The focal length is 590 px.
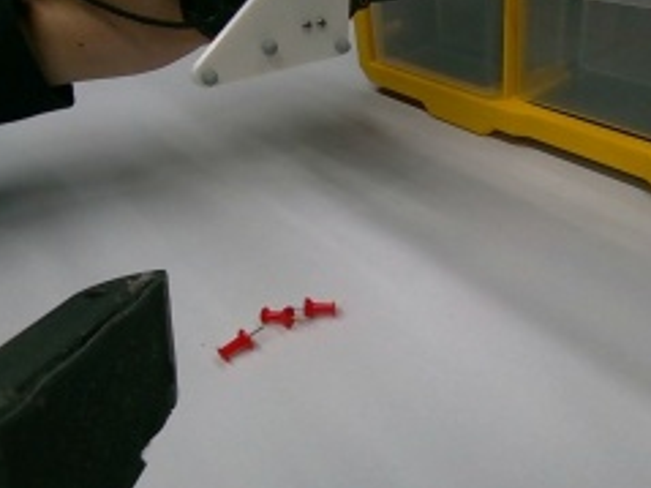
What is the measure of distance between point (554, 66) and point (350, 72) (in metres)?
0.214

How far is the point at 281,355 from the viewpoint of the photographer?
0.243 meters

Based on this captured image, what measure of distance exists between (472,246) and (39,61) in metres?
0.240

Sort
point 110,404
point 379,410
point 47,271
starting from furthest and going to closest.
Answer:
point 47,271 > point 379,410 > point 110,404

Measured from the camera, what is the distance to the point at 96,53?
12.38 inches

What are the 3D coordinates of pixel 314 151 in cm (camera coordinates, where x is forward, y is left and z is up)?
(38.7, 0.6, 6.0)

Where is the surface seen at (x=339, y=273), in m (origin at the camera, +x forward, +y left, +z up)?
(0.280, -0.007, -0.014)

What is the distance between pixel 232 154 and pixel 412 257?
17.2 cm

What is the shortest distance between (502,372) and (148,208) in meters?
0.232

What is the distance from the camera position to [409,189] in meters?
0.329

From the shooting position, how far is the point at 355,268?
0.919 feet

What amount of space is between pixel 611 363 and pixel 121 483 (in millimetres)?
184

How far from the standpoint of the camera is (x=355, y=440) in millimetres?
203

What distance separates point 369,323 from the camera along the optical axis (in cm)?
24.9

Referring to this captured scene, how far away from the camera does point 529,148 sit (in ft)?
1.131

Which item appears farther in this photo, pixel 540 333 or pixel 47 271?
pixel 47 271

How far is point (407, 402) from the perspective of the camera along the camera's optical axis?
0.697ft

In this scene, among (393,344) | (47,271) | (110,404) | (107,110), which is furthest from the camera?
(107,110)

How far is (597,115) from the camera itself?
0.303 metres

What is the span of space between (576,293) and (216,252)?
17.6cm

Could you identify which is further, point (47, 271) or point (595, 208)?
point (47, 271)

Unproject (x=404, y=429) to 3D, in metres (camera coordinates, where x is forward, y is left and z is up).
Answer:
(0.203, -0.028, -0.064)

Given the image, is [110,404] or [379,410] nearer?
[110,404]
